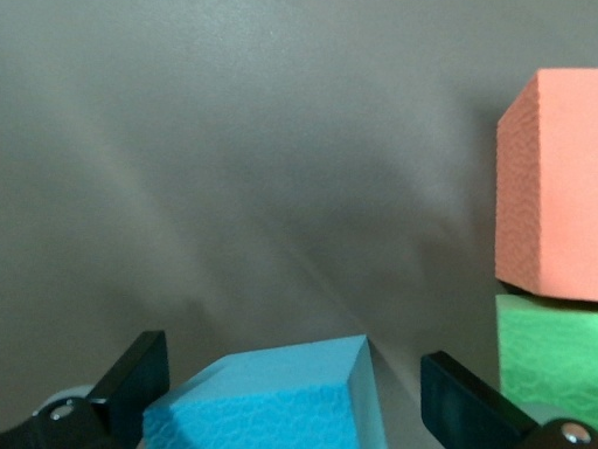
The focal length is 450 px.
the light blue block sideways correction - 0.4 cm to the right
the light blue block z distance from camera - 11.1 cm
